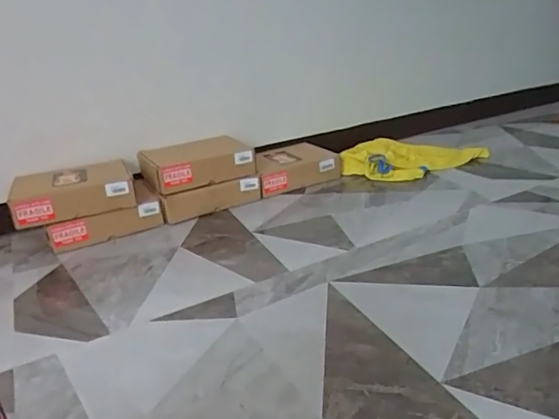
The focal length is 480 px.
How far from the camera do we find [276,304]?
870mm

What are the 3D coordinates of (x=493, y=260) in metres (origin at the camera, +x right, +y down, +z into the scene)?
(0.431, 0.103, 0.956)

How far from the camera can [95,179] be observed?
1.15 meters

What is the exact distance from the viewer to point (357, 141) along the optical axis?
1913 millimetres

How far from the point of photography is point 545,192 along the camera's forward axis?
4.377ft

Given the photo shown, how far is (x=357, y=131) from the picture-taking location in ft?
6.13

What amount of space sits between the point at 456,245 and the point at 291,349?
48.9 cm

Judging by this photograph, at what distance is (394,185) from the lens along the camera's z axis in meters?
1.47

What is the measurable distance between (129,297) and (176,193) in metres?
0.38

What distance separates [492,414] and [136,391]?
0.48 metres

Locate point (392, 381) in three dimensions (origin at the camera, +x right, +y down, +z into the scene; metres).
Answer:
(0.156, 0.238, 0.660)

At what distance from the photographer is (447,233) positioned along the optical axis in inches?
43.55

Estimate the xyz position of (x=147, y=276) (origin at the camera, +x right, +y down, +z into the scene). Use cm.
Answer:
(-28.4, 14.5, 102.2)

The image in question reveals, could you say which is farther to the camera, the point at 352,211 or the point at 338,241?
the point at 352,211

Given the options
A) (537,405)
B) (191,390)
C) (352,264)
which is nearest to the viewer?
(537,405)

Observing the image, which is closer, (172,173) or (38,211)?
(38,211)

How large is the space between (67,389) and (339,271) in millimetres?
526

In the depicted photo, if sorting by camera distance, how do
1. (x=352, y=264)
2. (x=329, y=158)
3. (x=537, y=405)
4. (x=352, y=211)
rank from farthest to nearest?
(x=329, y=158)
(x=352, y=211)
(x=352, y=264)
(x=537, y=405)

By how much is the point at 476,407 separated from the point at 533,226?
639 millimetres

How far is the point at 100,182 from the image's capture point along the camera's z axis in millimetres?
1150

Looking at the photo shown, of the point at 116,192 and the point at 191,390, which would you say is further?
the point at 116,192

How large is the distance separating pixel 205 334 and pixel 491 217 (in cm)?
77.2

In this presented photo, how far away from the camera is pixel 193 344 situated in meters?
0.77
